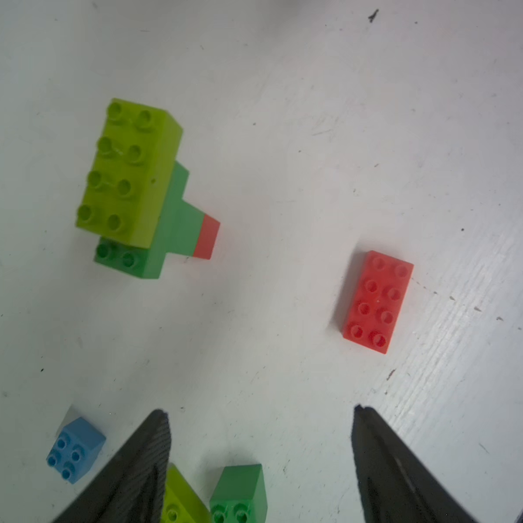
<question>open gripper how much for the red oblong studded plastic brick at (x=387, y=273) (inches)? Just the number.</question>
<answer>1.3</answer>
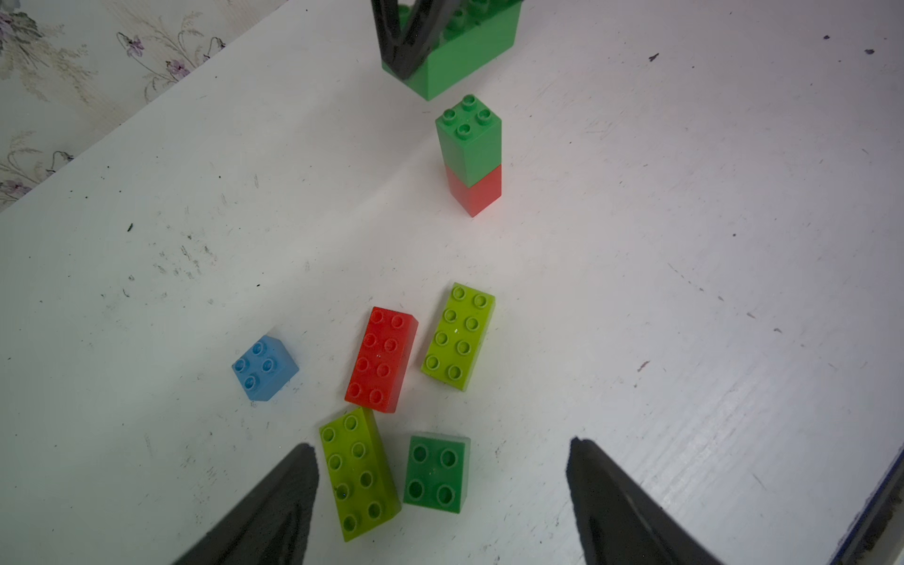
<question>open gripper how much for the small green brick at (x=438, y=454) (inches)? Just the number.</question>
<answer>1.3</answer>
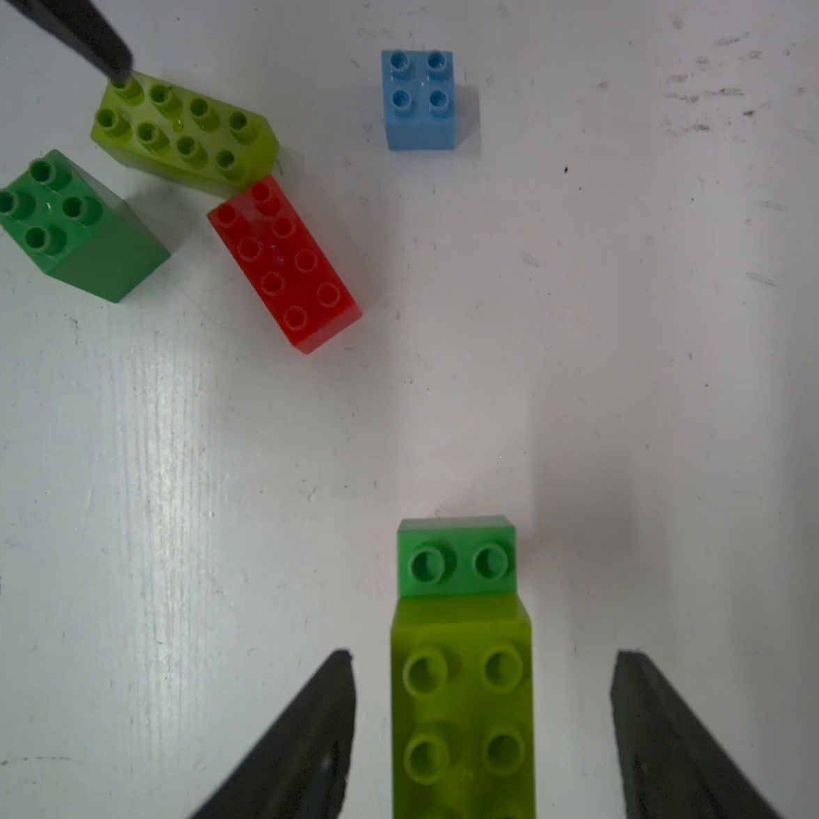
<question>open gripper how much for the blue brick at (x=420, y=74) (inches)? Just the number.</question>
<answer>1.2</answer>
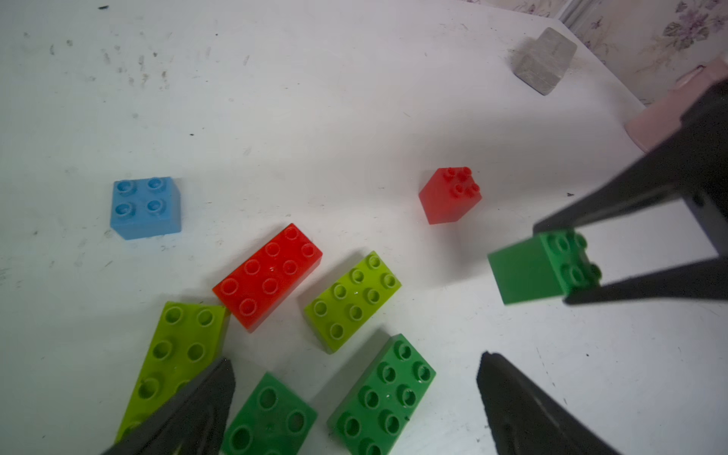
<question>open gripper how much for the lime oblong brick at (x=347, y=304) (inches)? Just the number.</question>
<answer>1.2</answer>
